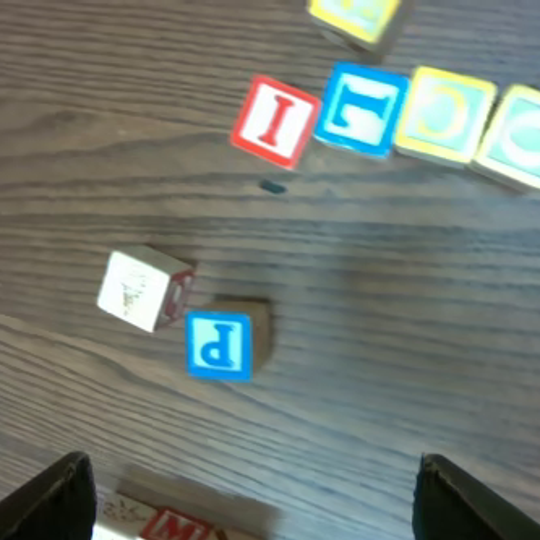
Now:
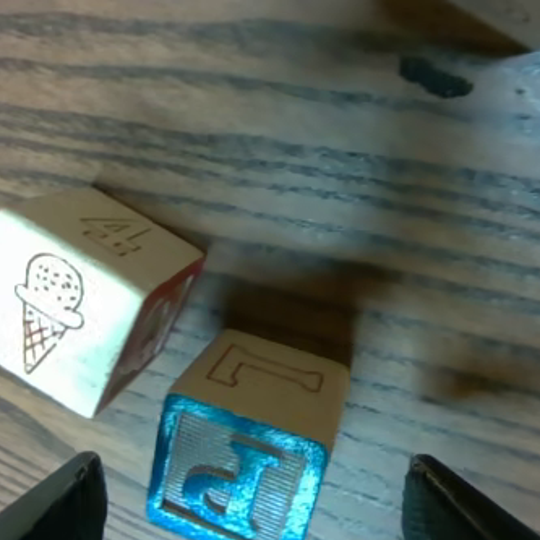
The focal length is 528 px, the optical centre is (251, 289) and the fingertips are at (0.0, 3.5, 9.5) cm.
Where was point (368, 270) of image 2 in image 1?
[263, 265]
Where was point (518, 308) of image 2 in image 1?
[320, 272]
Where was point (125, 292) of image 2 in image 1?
[162, 275]
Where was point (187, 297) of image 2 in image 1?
[190, 287]
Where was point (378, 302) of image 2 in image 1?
[269, 278]
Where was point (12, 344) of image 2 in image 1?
[118, 303]
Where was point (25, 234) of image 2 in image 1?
[125, 258]
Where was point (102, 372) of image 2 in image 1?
[155, 310]
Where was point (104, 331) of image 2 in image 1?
[155, 292]
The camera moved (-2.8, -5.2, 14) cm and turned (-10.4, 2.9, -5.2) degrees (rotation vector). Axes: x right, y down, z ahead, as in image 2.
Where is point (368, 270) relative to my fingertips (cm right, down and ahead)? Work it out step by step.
In image 1: (263, 265)
Lens distortion: small
Corrected for the turn = (263, 265) rotated by (10.4, -2.9, 5.2) degrees = (243, 167)
Parallax in x = 243 - 368 = -125 px
Pixels from centre = 243 - 251 = -8 px
Depth = (focal length × move right - pixels from centre × move ahead) / parallax = (528 × (-2.8) - (-8) × 14) / (-125) = (-1478.4 - (-112)) / (-125) = -1366.4 / (-125) = 10.9 cm
Right of the camera = (x - centre x) × depth / focal length = (368 - 251) × 10.9 / 528 = 2.4 cm
Down from the camera = (y - centre y) × depth / focal length = (270 - 289) × 10.9 / 528 = -0.4 cm
Offset = (right, down, depth) - fingertips = (2.4, -0.4, 10.9) - (0.0, 3.5, 9.5) = (2.4, -3.9, 1.4) cm
Between the fingers? no
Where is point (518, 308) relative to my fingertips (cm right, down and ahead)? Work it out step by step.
In image 1: (320, 272)
Lens distortion: small
Corrected for the turn = (320, 272) rotated by (10.4, -2.9, 5.2) degrees = (300, 180)
Parallax in x = 300 - 518 = -218 px
Pixels from centre = 300 - 251 = 49 px
Depth = (focal length × move right - pixels from centre × move ahead) / parallax = (528 × (-2.8) - 49 × 14) / (-218) = (-1478.4 - 686) / (-218) = -2164.4 / (-218) = 9.9 cm
Right of the camera = (x - centre x) × depth / focal length = (518 - 251) × 9.9 / 528 = 5.0 cm
Down from the camera = (y - centre y) × depth / focal length = (308 - 289) × 9.9 / 528 = 0.4 cm
Offset = (right, down, depth) - fingertips = (5.0, 0.4, 9.9) - (0.0, 3.5, 9.5) = (5.0, -3.1, 0.4) cm
Between the fingers? no
